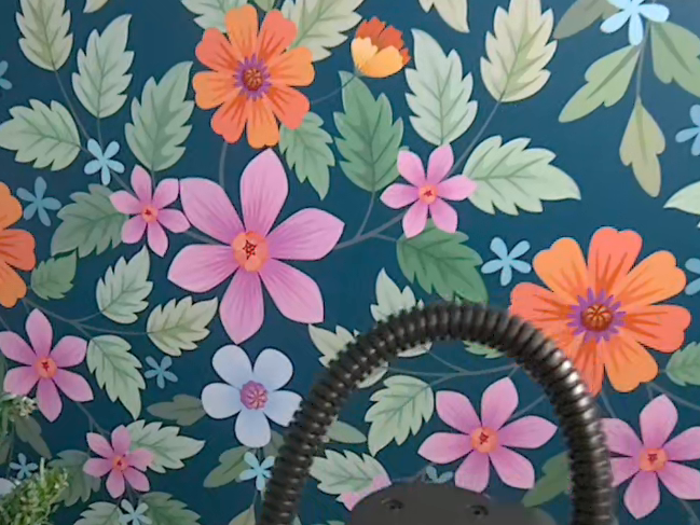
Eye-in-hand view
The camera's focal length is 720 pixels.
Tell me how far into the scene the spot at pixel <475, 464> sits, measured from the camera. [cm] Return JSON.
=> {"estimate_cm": 59.1}
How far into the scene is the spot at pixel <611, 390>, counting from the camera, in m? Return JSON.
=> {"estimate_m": 0.562}
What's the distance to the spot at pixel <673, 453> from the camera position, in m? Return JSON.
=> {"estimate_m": 0.567}
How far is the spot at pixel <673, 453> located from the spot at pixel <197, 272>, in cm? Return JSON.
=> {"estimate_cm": 39.3}
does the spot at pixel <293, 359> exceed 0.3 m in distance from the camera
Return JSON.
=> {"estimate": true}
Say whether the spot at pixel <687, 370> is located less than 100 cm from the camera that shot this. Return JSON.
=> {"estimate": true}
